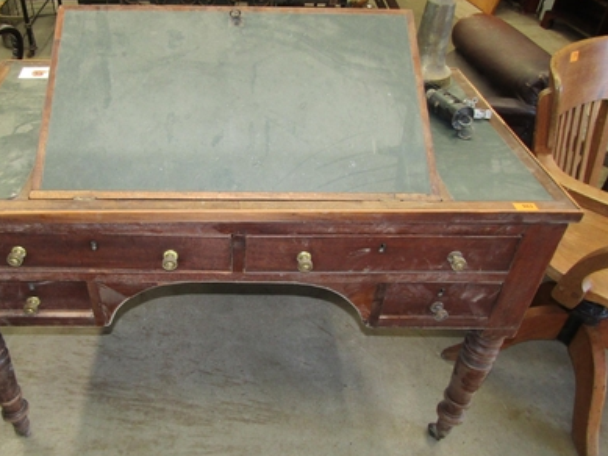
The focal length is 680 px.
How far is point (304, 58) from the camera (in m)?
1.277
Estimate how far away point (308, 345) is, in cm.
183.2
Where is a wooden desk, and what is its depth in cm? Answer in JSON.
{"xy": [241, 219], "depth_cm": 117.8}
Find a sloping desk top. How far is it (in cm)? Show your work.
Location: (235, 103)
Opposite edges: (50, 103), (425, 110)
Size in pixels = sqrt((425 - 50)**2 + (110 - 103)**2) = 375 px
True size ~ 69.1 cm
Depth = focal length * true size / size in pixels = 680 * 69.1 / 375 = 125.3 cm
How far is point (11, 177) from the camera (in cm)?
125.7
